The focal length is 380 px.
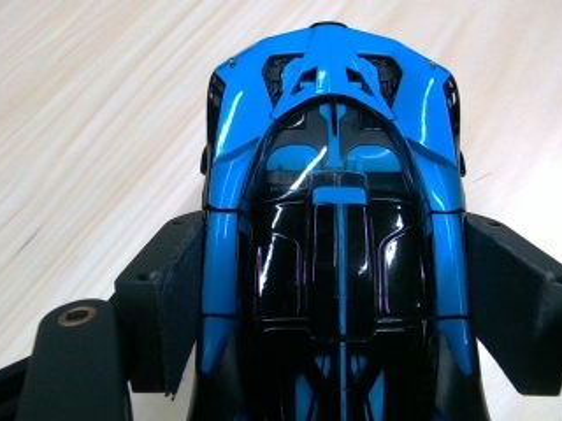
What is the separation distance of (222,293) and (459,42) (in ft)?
0.658

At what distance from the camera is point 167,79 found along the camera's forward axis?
21.8cm

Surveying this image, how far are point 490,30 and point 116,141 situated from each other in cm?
21.4

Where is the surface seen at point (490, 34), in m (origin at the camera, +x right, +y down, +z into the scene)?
(0.116, -0.098, 0.205)

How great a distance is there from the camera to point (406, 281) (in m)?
0.076

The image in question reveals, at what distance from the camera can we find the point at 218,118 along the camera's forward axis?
9.0 cm

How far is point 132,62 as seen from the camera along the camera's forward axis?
22.6 centimetres

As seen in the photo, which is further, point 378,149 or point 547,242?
point 547,242

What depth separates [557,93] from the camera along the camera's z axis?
18.7 cm

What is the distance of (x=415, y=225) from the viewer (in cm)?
8.0

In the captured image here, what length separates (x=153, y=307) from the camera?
0.063 metres

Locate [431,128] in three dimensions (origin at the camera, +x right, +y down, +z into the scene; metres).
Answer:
(0.035, -0.019, 0.086)

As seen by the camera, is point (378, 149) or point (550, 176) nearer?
point (378, 149)

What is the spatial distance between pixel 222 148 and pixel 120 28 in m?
0.200

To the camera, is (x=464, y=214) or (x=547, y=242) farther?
(x=547, y=242)

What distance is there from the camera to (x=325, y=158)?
85mm

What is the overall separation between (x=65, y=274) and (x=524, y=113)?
23.6 cm
